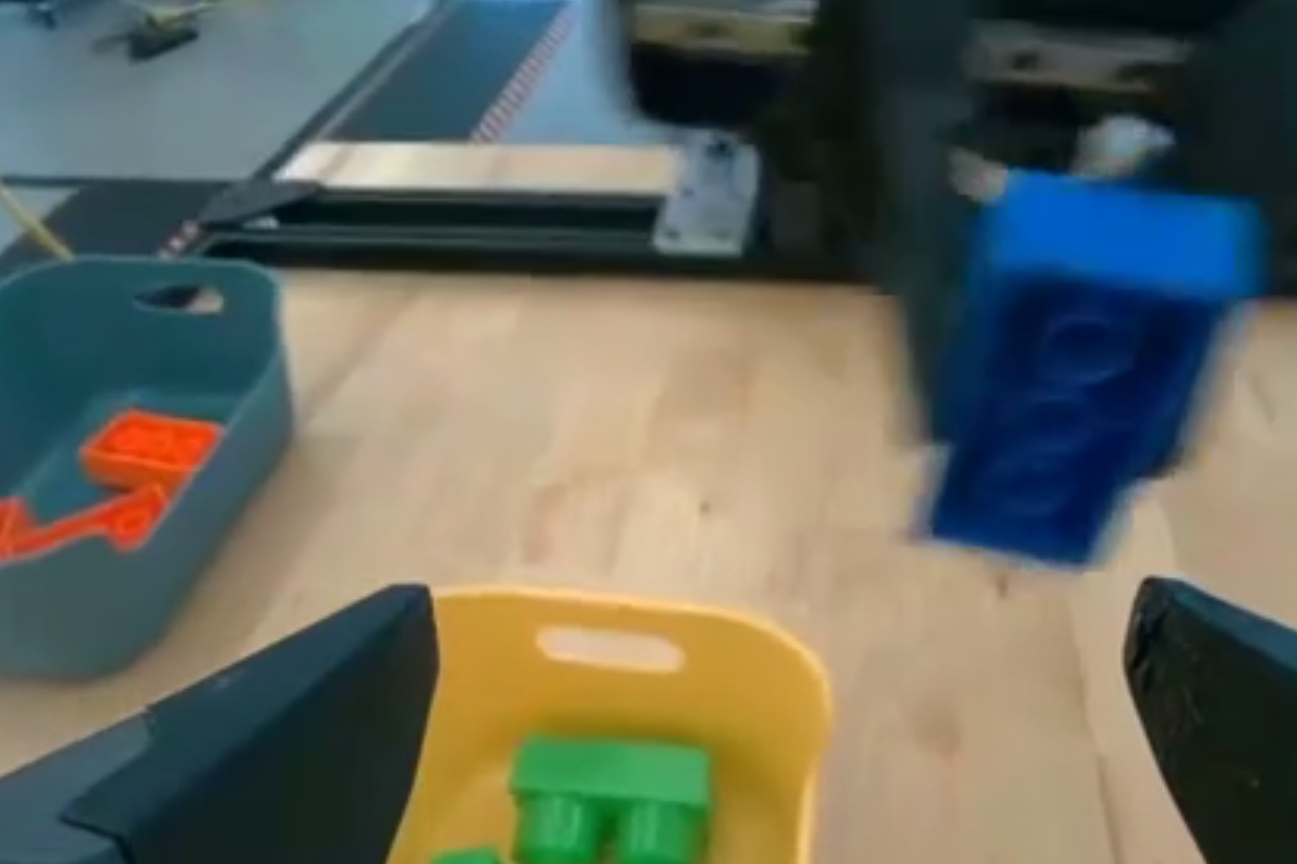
Operator: Which way could the blue block at (1116,268) slide in the image and risk hitting the orange block at (149,447), left or right?
Robot: left
Operator: Suppose someone exchanges the positions of the orange block at (149,447) and the blue block at (1116,268); where would the orange block at (149,447) sit relative to the blue block at (1116,268) in the photo, right or left?
Robot: right
Operator: If the orange block at (149,447) were put where the blue block at (1116,268) is and the blue block at (1116,268) where the orange block at (149,447) is, would the blue block at (1116,268) be moving toward the camera?
Robot: no
